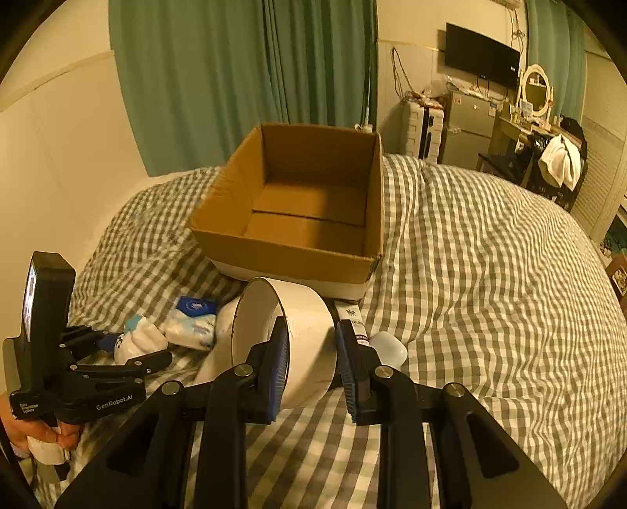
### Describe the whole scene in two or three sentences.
The view is of a bedroom, with a bed covered in a checked spread that has an open, empty cardboard box and several small items on it. A black gripper is in front, around a white cylindrical object, and a hand holds another black device at the left. Green curtains, a wall-mounted screen, a suitcase and an oval mirror are in the background.

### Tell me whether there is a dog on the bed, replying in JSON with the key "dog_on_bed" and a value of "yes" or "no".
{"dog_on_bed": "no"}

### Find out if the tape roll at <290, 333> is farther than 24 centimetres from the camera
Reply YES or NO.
NO

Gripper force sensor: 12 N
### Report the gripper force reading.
The gripper force reading is 12 N.

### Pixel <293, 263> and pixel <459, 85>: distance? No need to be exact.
213 centimetres

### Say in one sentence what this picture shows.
A black gripper holds a wide white roll-shaped object above a checked bedspread, with an open cardboard box just behind it.

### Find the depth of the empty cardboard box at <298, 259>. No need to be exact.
21 centimetres

